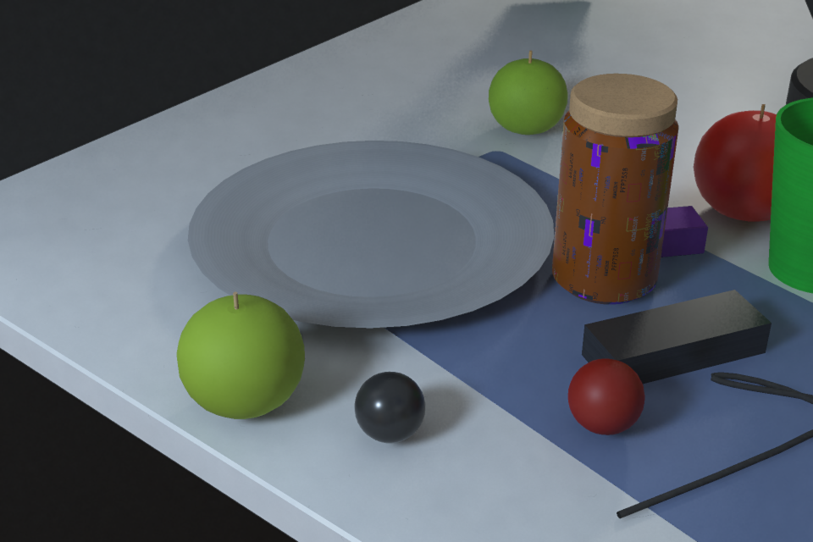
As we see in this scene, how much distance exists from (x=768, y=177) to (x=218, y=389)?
1.371 feet

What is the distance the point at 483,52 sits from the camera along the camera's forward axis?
3.751 ft

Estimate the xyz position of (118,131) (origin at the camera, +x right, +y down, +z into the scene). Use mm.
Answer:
(-244, -118, 997)

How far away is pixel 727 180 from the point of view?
0.833m

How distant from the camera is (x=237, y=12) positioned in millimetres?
1059

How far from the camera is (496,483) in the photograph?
63.7 cm

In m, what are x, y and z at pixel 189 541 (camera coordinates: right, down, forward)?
(-0.235, 0.293, 1.278)

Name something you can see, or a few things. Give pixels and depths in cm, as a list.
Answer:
- block (680, 336): 71.1 cm
- ball (389, 407): 64.0 cm

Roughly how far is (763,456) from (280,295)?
314 mm

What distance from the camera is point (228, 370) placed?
64.1 centimetres

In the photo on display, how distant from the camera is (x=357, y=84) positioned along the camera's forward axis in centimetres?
107.9

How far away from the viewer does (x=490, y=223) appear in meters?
0.853

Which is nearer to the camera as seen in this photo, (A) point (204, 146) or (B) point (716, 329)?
(B) point (716, 329)

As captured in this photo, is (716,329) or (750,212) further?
(750,212)

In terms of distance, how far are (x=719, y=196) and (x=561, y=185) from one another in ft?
0.497

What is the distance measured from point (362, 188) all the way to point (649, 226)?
248 mm

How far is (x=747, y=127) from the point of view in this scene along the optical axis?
2.735 ft
